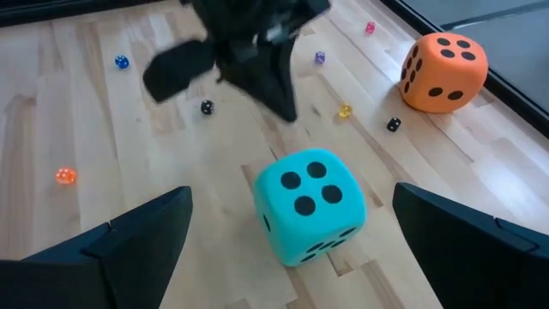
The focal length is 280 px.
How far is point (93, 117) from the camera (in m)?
0.371
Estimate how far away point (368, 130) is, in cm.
37.6
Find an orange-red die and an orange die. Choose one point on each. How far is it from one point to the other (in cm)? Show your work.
Orange-red die: at (65, 176), depth ~ 30.8 cm
Orange die: at (444, 67), depth ~ 33.9 cm
Difference across the image ~ 45.9 cm
Depth difference = 33.9 - 30.8 = 3.1 cm
Straight-line distance = sqrt(difference across the image**2 + depth difference**2) = sqrt(45.9**2 + 3.1**2) = 46.0 cm
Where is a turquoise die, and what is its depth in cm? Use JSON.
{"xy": [307, 193], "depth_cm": 23.2}
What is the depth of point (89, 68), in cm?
42.4
